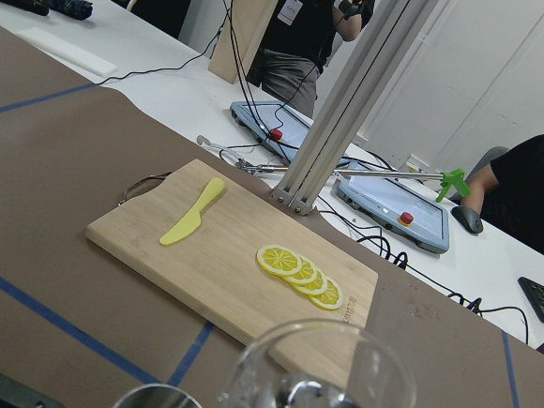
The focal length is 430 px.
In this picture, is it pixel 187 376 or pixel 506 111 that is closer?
pixel 187 376

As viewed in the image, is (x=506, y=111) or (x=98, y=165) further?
(x=506, y=111)

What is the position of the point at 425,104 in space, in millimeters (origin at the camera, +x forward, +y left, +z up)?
(2404, -856, 555)

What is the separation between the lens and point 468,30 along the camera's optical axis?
218.2cm

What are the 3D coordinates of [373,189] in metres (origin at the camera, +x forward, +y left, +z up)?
(1.086, -0.256, 0.035)

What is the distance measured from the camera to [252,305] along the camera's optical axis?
19.20 inches

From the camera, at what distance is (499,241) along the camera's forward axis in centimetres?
124.9

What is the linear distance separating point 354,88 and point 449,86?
198.8 centimetres

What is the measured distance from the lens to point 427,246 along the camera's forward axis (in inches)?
39.55

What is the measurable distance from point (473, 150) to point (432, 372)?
7.061 feet

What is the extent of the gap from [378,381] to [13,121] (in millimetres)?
558

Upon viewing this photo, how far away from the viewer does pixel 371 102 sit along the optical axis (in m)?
0.591

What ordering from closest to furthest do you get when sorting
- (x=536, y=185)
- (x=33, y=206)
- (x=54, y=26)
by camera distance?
(x=33, y=206) < (x=54, y=26) < (x=536, y=185)

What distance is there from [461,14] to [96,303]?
2.322 metres

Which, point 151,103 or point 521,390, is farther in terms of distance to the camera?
point 151,103

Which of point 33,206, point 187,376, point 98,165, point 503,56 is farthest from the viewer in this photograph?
point 503,56

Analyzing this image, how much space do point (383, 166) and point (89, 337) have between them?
40.36 inches

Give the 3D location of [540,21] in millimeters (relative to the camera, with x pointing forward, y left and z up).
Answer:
(2063, -1301, 886)

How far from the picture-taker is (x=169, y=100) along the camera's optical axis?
3.471 ft

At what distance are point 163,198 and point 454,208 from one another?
976 millimetres

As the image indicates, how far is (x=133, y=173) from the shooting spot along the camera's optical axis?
0.608 m

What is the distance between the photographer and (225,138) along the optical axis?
1.026 meters

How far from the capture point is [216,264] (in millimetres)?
511
